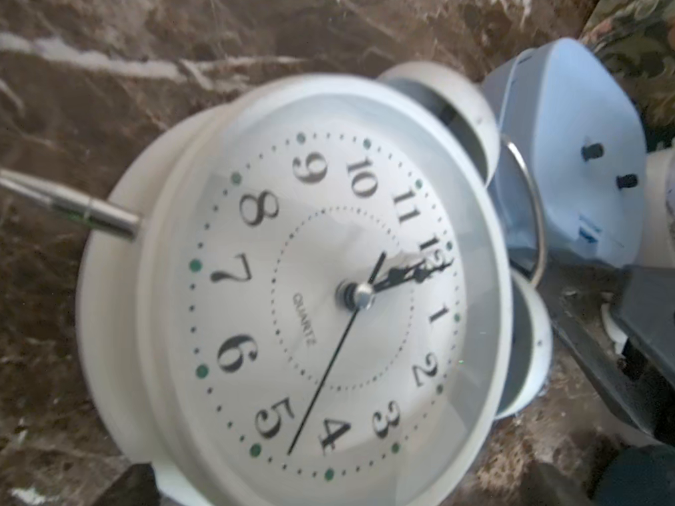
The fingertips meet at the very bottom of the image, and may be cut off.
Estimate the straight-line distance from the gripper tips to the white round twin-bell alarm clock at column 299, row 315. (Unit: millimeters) I'd put it at 36 mm.
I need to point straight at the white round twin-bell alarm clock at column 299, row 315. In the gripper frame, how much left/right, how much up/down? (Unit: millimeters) Move the gripper 10 mm to the left and 26 mm up.
